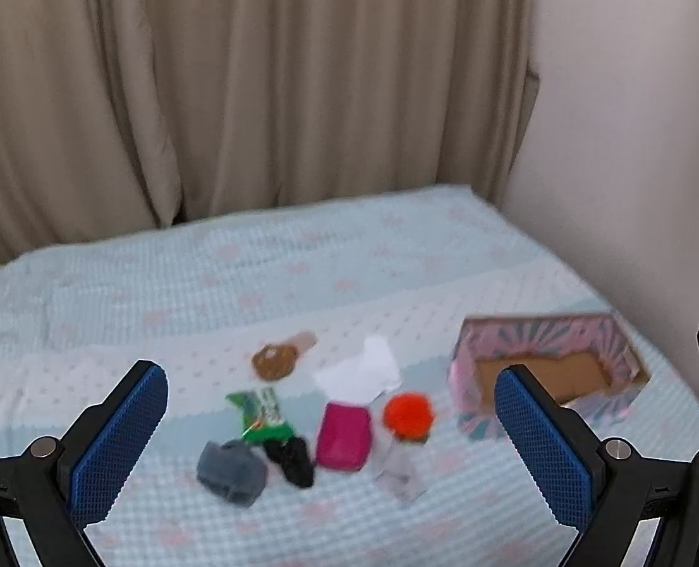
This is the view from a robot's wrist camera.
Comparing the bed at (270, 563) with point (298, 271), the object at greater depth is point (298, 271).
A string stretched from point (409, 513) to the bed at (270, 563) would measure twenty centimetres.
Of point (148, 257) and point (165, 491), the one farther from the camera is point (148, 257).
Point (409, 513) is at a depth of forty-six centimetres.
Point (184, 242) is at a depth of eighty-eight centimetres.
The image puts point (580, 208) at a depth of ninety-three centimetres.
